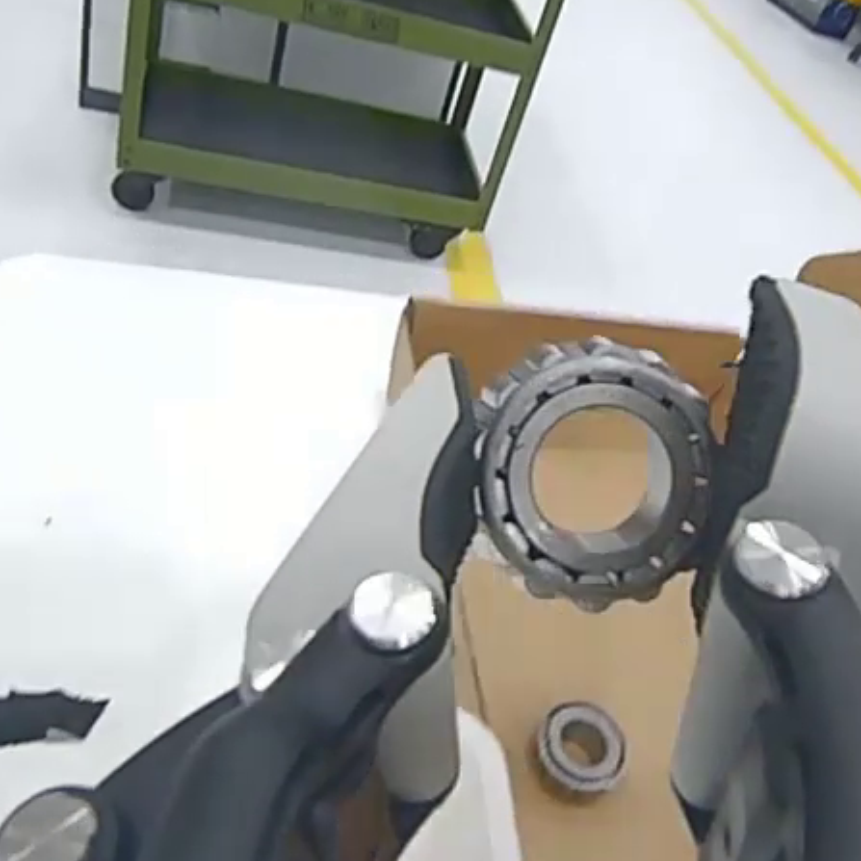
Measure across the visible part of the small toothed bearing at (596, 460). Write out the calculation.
Physical span ≈ 3.5 cm
Endpoints: (594, 339), (599, 609)
Span in pixels = √((599 - 594)² + (609 - 339)²) = 270 px
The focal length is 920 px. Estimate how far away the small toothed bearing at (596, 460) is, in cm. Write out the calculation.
Depth = focal length × physical span / span in pixels = 920 × 3.5 / 270 = 11.9 cm
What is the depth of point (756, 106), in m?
2.94
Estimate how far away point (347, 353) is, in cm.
53.9
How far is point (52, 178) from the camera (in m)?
1.58
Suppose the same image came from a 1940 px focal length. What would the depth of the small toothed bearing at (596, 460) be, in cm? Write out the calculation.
Depth = focal length × physical span / span in pixels = 1940 × 3.5 / 270 = 25.1 cm
